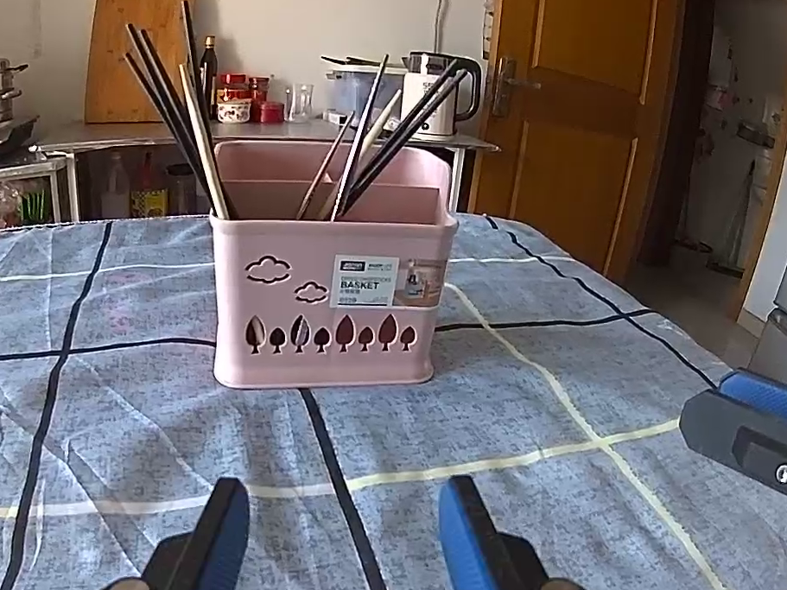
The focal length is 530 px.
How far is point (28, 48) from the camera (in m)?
1.234
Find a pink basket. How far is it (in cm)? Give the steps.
Position in the image: (321, 303)
Opposite edges: (214, 264), (446, 264)
Size in the image = 446 − 214 = 232 px
True size ≈ 13.9 cm
Depth = focal length × true size ÷ size in the image = 530 × 13.9 ÷ 232 = 31.8 cm
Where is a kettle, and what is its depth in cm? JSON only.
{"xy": [422, 66], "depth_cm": 123.0}
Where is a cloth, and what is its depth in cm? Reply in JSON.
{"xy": [34, 416], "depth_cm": 28.3}
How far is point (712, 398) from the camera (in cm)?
12.6
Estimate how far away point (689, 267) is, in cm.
309.3
